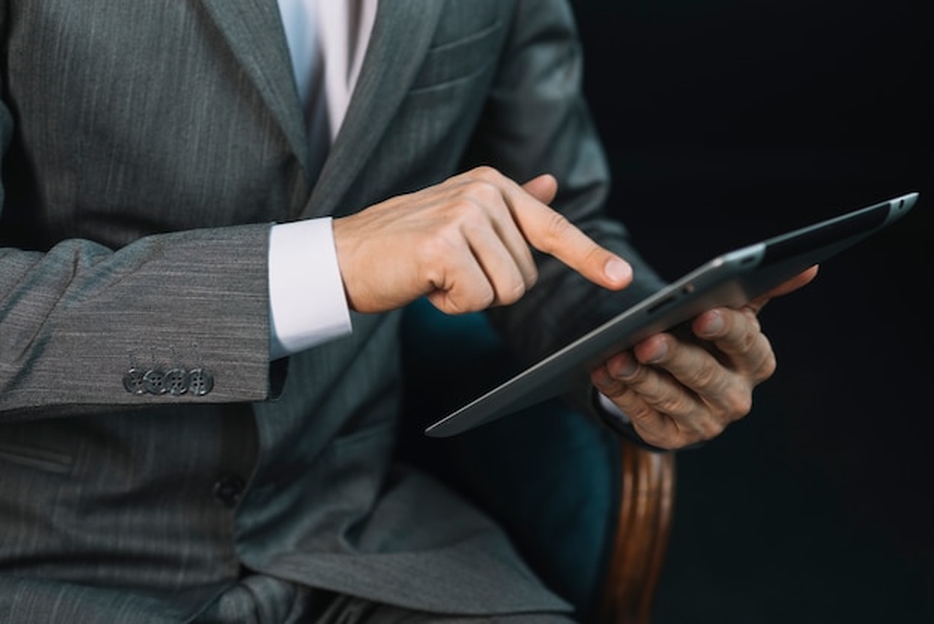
What distance separates the digital tablet near (676,309) from the white shirt cuff near (305,287) in m? Leave out the unit. -> 0.210
What distance is the digital tablet near (676,309) from the camera at in m? Leave out the unit. -> 1.089
